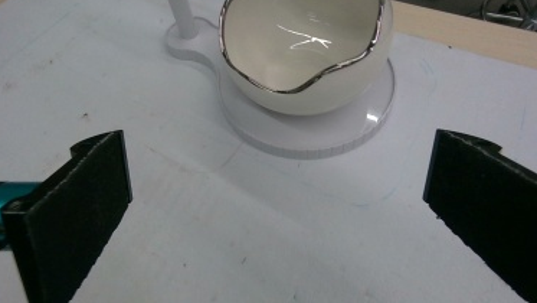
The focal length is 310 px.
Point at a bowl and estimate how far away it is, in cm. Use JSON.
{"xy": [305, 33], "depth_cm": 30.0}
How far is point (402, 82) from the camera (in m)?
0.301
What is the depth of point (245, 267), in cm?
22.8
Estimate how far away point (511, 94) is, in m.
0.279
